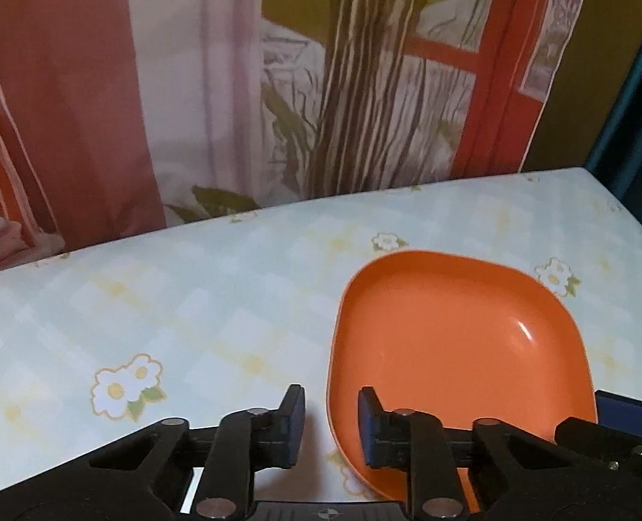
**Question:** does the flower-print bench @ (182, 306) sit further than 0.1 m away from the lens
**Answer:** yes

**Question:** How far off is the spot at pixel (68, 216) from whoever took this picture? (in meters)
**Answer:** 0.297 m

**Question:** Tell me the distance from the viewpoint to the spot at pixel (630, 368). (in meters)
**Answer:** 0.204 m

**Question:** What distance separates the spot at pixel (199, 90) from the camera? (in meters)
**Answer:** 0.259 m

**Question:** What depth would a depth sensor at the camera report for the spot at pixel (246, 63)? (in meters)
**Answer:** 0.253 m

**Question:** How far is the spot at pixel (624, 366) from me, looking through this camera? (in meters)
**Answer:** 0.205 m

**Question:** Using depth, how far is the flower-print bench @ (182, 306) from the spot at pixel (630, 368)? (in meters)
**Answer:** 0.310 m

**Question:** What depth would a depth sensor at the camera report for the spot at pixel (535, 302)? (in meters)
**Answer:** 0.207 m

